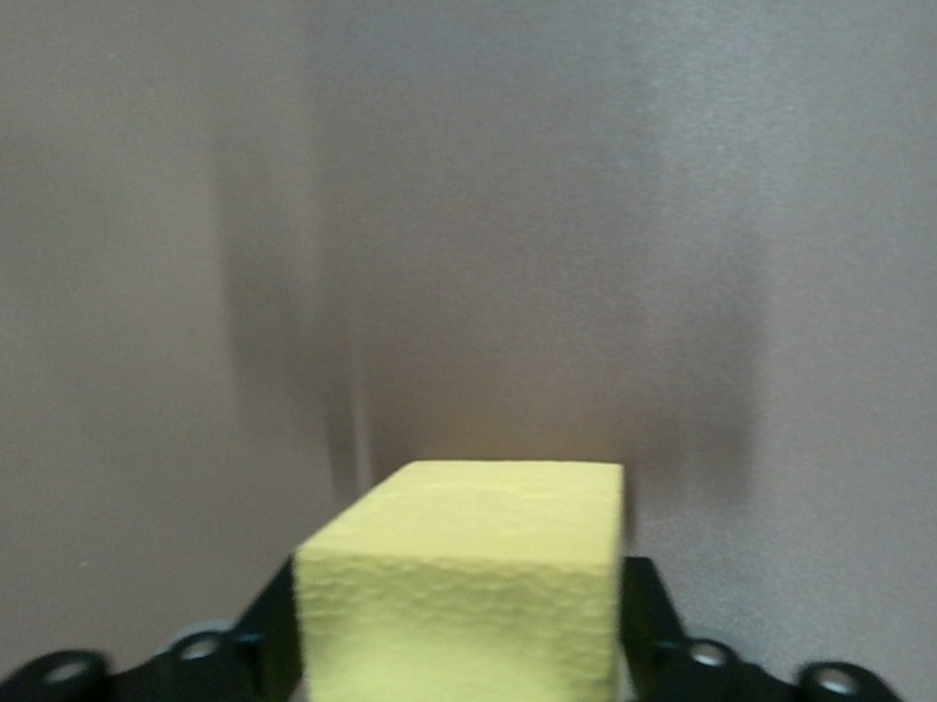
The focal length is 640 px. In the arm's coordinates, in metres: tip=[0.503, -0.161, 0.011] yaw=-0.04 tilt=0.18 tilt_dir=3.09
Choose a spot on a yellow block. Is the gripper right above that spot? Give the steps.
Yellow block: pixel (458, 595)
Where the gripper would land: (472, 601)
Offset right in the image ≈ 0.011 m, after correcting for the viewing angle (in raw pixels, the point is left of the landing spot)
Offset up in the image ≈ 0.024 m
Image right, in the arm's axes = (cos(yaw), sin(yaw)) = (cos(-0.04), sin(-0.04)) = (0.999, -0.040)
Image up, in the arm's axes = (-sin(yaw), cos(yaw)) = (0.040, 0.999)
Move = offset right × image right + offset up × image up = 0.011 × (0.999, -0.040) + 0.024 × (0.040, 0.999) = (0.012, 0.024) m
Goal = tip + move = (0.503, -0.161) + (0.012, 0.024) = (0.515, -0.137) m
Length of the move = √(0.012² + 0.024²) = 0.027 m
Lined up (within 0.02 m)? 0.027 ≥ 0.02, so no
